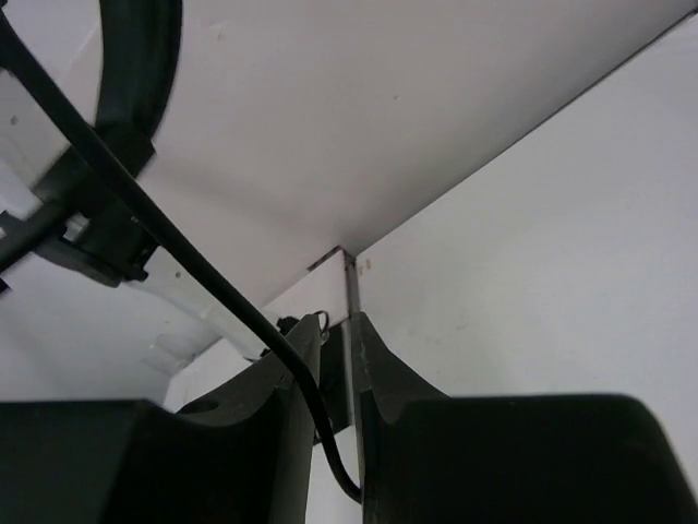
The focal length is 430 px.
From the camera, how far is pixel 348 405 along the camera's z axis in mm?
609

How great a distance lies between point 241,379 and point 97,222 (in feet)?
1.414

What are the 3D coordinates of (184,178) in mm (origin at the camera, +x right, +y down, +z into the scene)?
(-305, -159, 788)

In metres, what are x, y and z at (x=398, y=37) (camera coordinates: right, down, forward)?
(0.075, -0.358, 0.673)

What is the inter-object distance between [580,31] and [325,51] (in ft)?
1.355

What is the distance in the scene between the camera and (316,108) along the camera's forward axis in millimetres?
731

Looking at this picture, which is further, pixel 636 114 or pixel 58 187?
pixel 636 114

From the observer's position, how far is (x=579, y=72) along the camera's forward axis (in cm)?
72.7

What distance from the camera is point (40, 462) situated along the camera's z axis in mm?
31

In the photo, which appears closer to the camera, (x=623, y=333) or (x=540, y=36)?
(x=623, y=333)

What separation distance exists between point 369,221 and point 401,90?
26.3 centimetres

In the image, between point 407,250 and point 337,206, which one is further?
point 337,206

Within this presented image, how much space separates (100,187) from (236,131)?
13.22 inches

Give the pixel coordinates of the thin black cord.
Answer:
(218, 287)

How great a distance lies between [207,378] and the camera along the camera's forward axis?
97.9 centimetres

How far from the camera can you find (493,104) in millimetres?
751

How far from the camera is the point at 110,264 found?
44.6cm

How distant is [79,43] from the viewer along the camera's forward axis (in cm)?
60.0
